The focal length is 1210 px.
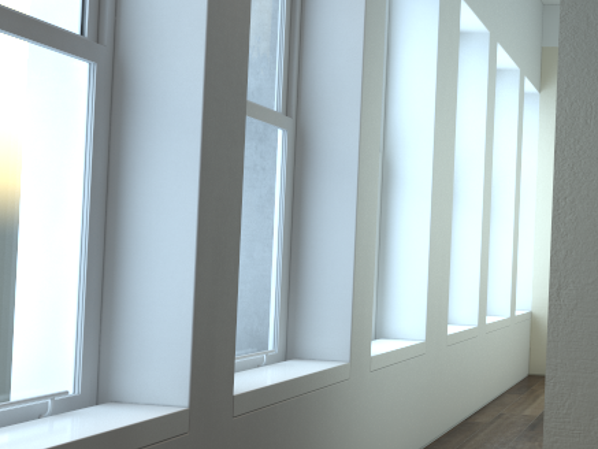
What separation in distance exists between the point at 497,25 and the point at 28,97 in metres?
6.77

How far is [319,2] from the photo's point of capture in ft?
19.6

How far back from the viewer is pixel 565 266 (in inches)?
208

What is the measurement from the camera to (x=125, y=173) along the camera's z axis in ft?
13.5

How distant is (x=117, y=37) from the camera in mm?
4129

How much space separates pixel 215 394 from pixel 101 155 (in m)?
0.90

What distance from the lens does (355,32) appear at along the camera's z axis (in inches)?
233

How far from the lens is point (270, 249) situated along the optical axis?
572cm

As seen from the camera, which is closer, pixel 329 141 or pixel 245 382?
pixel 245 382

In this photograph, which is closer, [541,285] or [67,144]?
[67,144]

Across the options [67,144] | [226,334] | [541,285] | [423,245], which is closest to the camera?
[67,144]

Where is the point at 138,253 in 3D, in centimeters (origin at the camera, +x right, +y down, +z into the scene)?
(-52, 10, 407)

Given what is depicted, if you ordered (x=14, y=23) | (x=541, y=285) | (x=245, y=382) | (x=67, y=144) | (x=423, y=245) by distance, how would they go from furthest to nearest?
(x=541, y=285)
(x=423, y=245)
(x=245, y=382)
(x=67, y=144)
(x=14, y=23)

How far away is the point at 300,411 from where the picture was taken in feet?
16.8

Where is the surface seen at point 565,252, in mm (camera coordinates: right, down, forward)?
(1180, 124, 5291)

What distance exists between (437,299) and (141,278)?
4046 millimetres

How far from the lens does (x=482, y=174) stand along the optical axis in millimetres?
9491

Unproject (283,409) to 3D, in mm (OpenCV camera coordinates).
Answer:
(-58, 748, 4923)

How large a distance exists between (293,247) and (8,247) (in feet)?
8.33

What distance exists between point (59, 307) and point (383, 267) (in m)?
4.01

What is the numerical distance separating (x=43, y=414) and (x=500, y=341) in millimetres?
7317

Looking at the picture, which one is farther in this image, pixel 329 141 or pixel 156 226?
pixel 329 141

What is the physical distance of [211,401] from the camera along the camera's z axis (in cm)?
418
